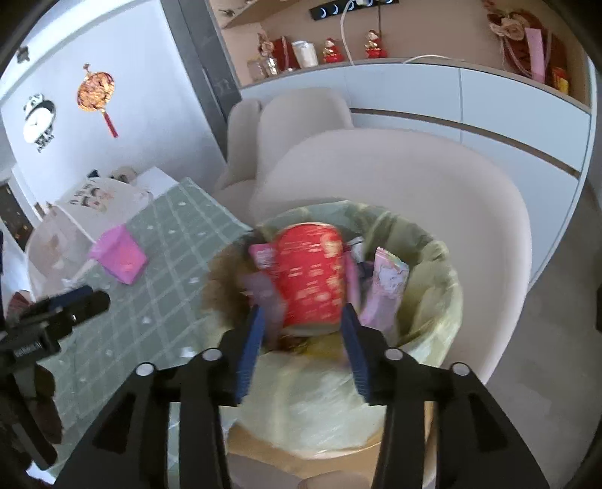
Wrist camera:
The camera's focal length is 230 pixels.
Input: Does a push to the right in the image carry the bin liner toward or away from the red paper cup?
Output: away from
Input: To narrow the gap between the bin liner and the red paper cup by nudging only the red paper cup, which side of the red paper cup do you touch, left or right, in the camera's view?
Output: left
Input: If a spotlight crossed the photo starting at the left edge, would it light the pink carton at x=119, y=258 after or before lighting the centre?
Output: before
